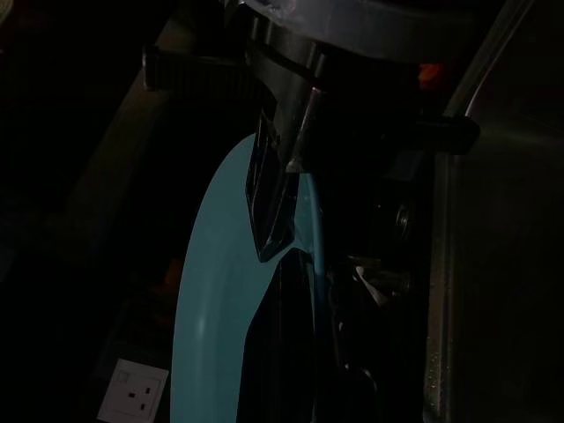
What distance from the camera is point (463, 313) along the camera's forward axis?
42.8cm

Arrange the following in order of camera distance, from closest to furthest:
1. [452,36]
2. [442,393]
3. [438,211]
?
1. [452,36]
2. [442,393]
3. [438,211]

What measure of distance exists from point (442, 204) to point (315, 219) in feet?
1.510

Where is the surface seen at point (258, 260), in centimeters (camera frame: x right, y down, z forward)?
(-1.2, 2.8, 17.8)

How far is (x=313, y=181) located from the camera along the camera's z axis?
0.101 metres

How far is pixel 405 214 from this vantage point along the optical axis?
22.31 inches

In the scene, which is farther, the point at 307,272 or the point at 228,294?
the point at 228,294

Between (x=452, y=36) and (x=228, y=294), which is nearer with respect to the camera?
(x=452, y=36)

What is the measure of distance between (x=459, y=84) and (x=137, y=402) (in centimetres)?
63.8

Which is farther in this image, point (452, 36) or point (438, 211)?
point (438, 211)

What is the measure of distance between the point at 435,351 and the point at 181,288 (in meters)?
0.328

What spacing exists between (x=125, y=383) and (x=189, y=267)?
380 millimetres

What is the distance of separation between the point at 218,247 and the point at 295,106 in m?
0.150

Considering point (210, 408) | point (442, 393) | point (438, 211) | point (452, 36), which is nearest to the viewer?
point (452, 36)

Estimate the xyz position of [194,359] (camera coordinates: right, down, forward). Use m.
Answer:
(-0.056, 0.099, 0.221)

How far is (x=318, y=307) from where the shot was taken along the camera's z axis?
79 millimetres

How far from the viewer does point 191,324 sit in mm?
231

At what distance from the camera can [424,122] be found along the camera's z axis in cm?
13.7

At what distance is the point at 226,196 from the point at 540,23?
1.344ft

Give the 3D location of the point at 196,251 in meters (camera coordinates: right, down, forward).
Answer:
(-0.058, 0.032, 0.235)

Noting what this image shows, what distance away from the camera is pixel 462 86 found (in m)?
0.496

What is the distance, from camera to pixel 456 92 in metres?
0.506

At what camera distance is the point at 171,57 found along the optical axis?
0.130m
